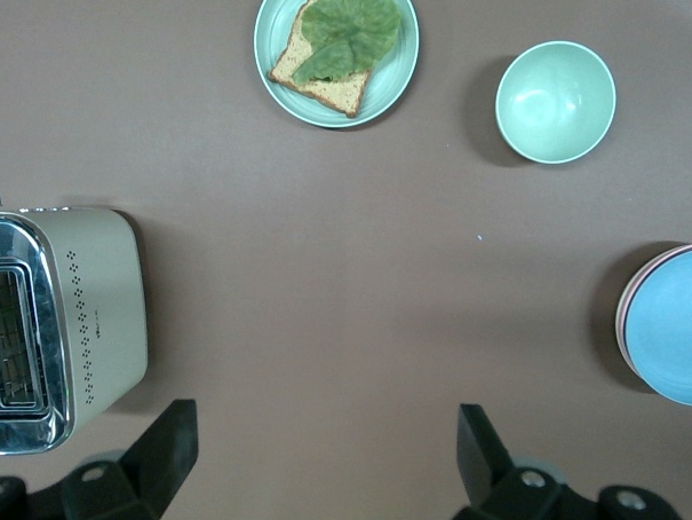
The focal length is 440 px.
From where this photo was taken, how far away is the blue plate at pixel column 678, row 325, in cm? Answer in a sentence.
The z-distance from the camera to the blue plate at pixel column 678, row 325 is 55.6 cm.
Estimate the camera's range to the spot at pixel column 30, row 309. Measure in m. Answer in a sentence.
The estimated depth of the spot at pixel column 30, row 309 from the camera is 0.439 m.
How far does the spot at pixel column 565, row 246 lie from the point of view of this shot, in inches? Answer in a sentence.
The estimated depth of the spot at pixel column 565, row 246 from the camera is 22.3 in.
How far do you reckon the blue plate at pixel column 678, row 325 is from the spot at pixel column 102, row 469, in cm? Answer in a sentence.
The blue plate at pixel column 678, row 325 and the spot at pixel column 102, row 469 are 66.2 cm apart.
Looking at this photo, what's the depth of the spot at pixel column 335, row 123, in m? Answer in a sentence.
The estimated depth of the spot at pixel column 335, row 123 from the camera is 0.552 m.
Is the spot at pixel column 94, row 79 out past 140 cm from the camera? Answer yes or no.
no
